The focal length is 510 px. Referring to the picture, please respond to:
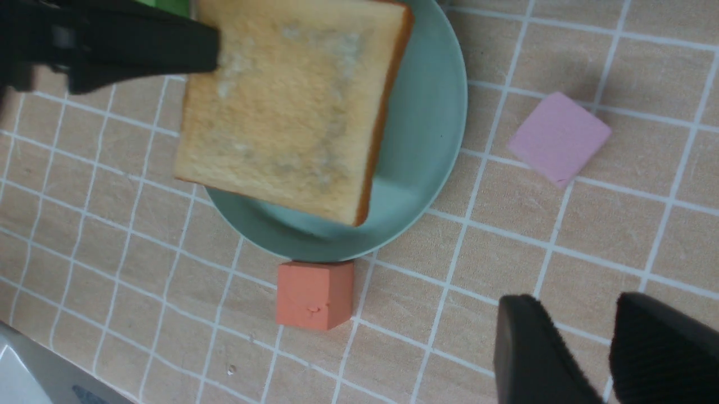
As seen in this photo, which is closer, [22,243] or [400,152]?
[400,152]

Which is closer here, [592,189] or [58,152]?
[592,189]

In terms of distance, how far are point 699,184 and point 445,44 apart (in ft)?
0.49

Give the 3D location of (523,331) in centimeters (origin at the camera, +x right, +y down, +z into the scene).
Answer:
(2.7, 2.2, 9.1)

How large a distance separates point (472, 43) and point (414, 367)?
0.20 m

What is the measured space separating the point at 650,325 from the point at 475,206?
0.20m

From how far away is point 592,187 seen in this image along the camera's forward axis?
27.4 cm

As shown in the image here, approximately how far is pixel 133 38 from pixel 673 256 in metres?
0.29

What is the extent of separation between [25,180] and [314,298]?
299 mm

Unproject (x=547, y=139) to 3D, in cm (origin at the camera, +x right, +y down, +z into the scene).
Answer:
(8.7, -3.5, 25.0)

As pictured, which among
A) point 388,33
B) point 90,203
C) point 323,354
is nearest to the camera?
point 388,33

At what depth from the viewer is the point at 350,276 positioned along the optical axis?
317 mm

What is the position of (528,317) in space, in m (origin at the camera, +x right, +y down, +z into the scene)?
(0.030, 0.020, 0.095)

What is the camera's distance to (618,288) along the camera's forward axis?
269 mm

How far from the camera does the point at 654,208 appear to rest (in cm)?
26.3

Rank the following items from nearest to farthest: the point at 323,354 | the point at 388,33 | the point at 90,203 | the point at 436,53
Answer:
1. the point at 388,33
2. the point at 436,53
3. the point at 323,354
4. the point at 90,203

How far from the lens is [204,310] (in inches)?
14.22

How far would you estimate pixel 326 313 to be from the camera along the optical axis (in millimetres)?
291

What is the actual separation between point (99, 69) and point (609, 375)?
0.30 meters

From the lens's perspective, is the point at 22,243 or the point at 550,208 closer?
the point at 550,208

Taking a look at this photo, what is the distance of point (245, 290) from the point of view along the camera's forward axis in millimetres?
350

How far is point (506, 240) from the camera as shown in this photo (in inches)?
11.39

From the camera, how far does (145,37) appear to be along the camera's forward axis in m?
0.26
